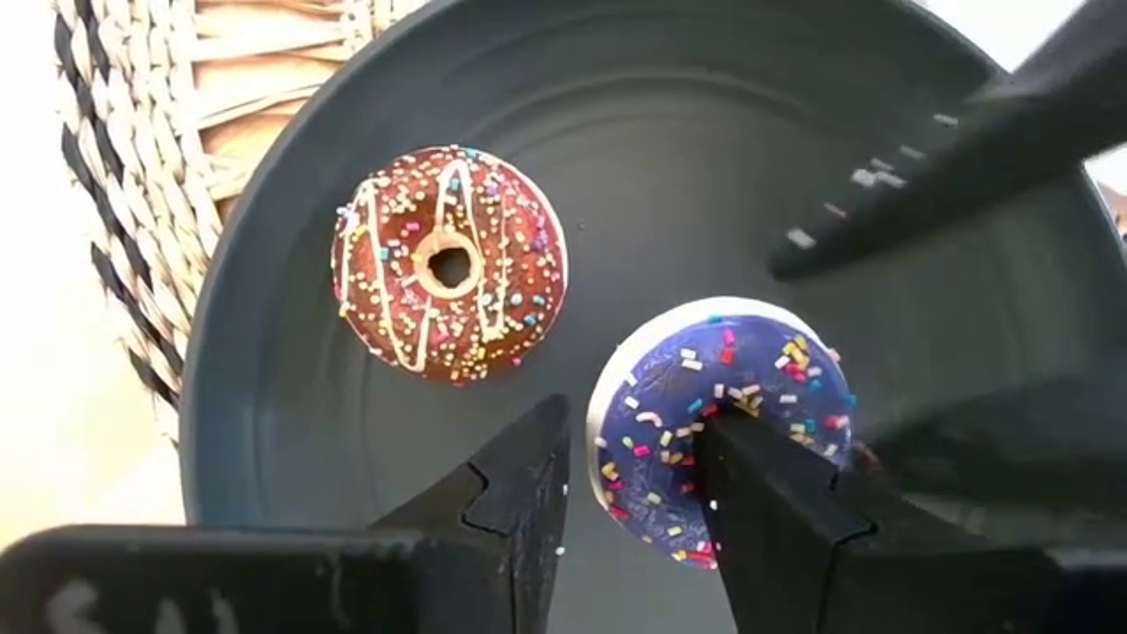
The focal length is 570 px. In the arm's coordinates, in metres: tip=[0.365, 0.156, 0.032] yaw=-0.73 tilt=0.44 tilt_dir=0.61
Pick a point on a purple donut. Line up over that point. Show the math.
Purple donut: at (678, 391)
Spot straight below the gripper: (621, 422)
Error right in the picture ≈ 0.006 m
Error up in the picture ≈ 0.007 m
Picture right, in the arm's axes = (cos(yaw), sin(yaw)) = (cos(-0.73), sin(-0.73)) = (0.745, -0.667)
Picture up, in the arm's axes = (-sin(yaw), cos(yaw)) = (0.667, 0.745)
Move = error right · picture right + error up · picture up = 0.006 · (0.745, -0.667) + 0.007 · (0.667, 0.745) = (0.009, 0.001) m
New position = tip + move = (0.365, 0.156) + (0.009, 0.001) = (0.374, 0.157) m
Distance to move = √(0.009² + 0.001²) = 0.009 m
Lined up before the move (within 0.02 m)? 0.009 < 0.02, so yes
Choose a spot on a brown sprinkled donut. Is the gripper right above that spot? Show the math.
Brown sprinkled donut: at (448, 265)
Spot straight below the gripper: (621, 422)
Error right in the picture ≈ -0.034 m
Error up in the picture ≈ 0.032 m
Picture right, in the arm's axes = (cos(yaw), sin(yaw)) = (cos(-0.73), sin(-0.73)) = (0.745, -0.667)
Picture up, in the arm's axes = (-sin(yaw), cos(yaw)) = (0.667, 0.745)
Move = error right · picture right + error up · picture up = -0.034 · (0.745, -0.667) + 0.032 · (0.667, 0.745) = (-0.004, 0.047) m
New position = tip + move = (0.365, 0.156) + (-0.004, 0.047) = (0.361, 0.203) m
Distance to move = √((-0.004)² + 0.047²) = 0.047 m
Lined up (within 0.02 m)? 0.047 ≥ 0.02, so no
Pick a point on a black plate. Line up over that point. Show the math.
Black plate: at (740, 159)
Spot straight below the gripper: (621, 422)
Error right in the picture ≈ 0.032 m
Error up in the picture ≈ 0.060 m
Picture right, in the arm's axes = (cos(yaw), sin(yaw)) = (cos(-0.73), sin(-0.73)) = (0.745, -0.667)
Picture up, in the arm's axes = (-sin(yaw), cos(yaw)) = (0.667, 0.745)
Move = error right · picture right + error up · picture up = 0.032 · (0.745, -0.667) + 0.060 · (0.667, 0.745) = (0.064, 0.023) m
New position = tip + move = (0.365, 0.156) + (0.064, 0.023) = (0.429, 0.179) m
Distance to move = √(0.064² + 0.023²) = 0.068 m
Lined up before the move (within 0.02 m)? 0.068 ≥ 0.02, so no
